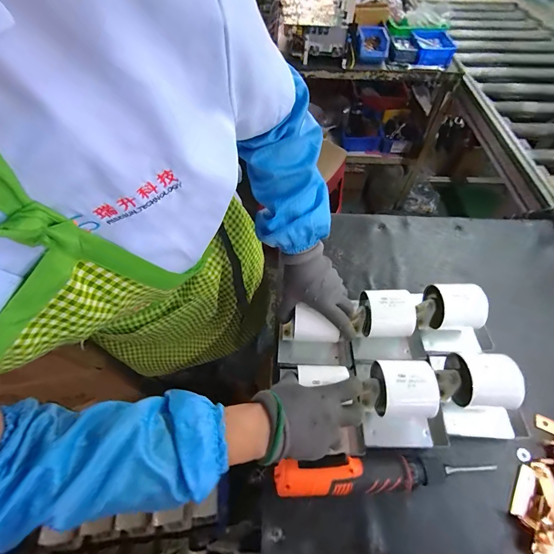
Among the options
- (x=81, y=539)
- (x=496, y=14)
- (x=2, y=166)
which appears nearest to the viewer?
(x=2, y=166)

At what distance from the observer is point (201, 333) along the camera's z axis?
63.3 cm

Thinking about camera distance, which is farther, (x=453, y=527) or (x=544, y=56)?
(x=544, y=56)

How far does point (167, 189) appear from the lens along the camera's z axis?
0.200 meters

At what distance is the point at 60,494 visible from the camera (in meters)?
0.244

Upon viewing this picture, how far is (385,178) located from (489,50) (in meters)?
0.804

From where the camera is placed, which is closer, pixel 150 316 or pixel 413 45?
pixel 150 316

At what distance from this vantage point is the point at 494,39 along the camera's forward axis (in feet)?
4.778

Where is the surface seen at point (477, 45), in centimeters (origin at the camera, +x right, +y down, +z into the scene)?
(102.4, -118.9, 143.5)

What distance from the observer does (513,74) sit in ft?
3.992

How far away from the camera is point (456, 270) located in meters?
0.619

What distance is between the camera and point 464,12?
1.652m

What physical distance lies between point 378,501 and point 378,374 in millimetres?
169

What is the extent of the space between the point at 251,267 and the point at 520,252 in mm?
583

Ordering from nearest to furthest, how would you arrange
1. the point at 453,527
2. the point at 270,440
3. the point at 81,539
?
the point at 270,440 < the point at 453,527 < the point at 81,539

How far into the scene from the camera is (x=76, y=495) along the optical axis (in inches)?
9.93

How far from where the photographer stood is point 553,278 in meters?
0.596

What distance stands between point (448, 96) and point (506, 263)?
3.431 feet

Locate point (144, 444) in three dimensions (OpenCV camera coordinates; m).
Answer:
(-0.119, 0.149, 0.278)

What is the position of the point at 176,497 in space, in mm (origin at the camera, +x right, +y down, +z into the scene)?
(-90, 199, 283)

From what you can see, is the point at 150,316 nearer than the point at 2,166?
No

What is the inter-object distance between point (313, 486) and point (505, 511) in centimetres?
26.6

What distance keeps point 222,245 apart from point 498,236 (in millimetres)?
627
